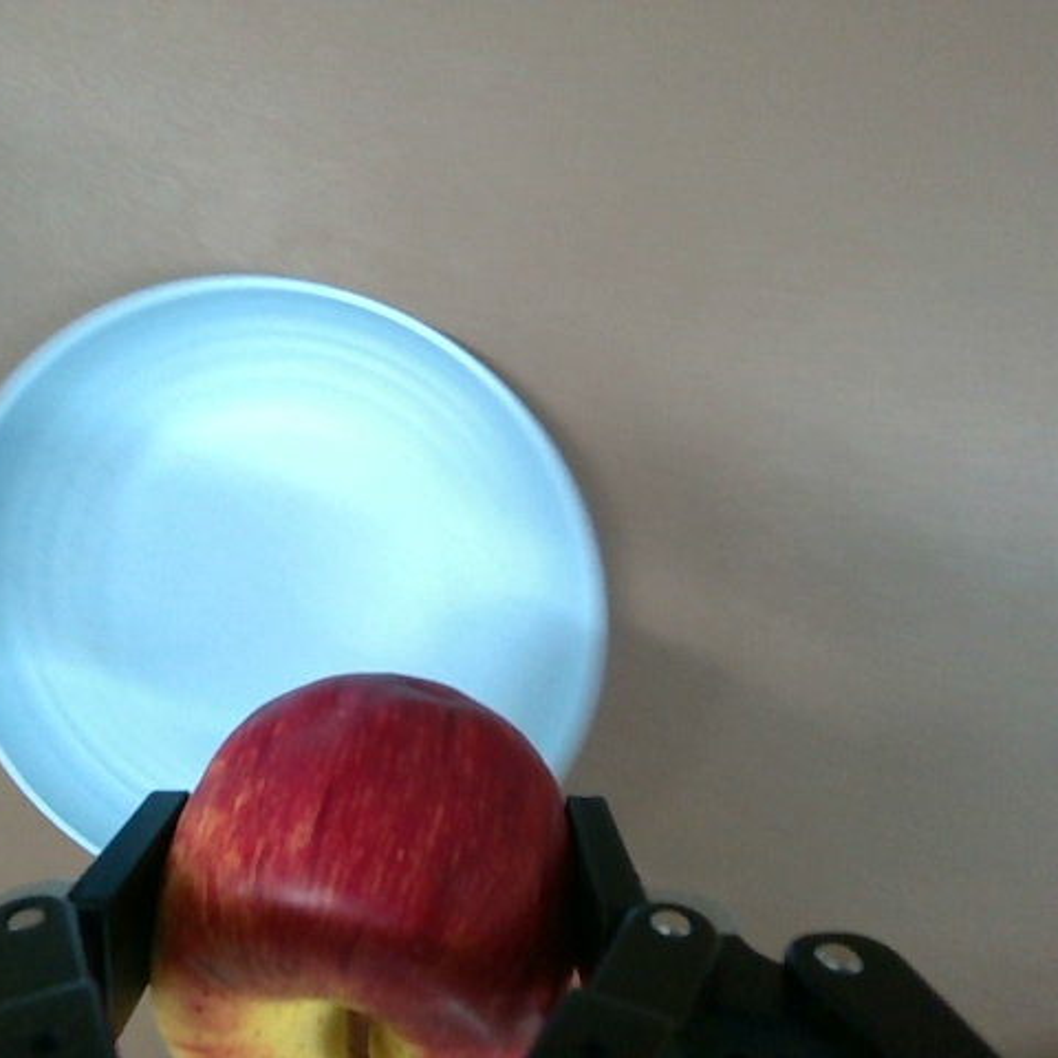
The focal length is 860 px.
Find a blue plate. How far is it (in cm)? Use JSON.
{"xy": [247, 530], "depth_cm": 27.0}
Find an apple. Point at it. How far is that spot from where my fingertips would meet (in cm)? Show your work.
Where the fingertips would meet: pixel (376, 861), depth ≈ 16.4 cm
Apple: pixel (364, 860), depth ≈ 11.8 cm
Forward = object depth - fingertip depth = 11.8 - 16.4 = -4.6 cm
Right of the fingertips ≈ 0.1 cm
Down from the fingertips ≈ -1.8 cm
Total distance = √(forward² + right² + down²) = √((-4.6)² + 0.1² + (-1.8)²) = 4.9 cm
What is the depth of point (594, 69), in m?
0.237
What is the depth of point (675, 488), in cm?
26.2
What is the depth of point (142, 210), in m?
0.255
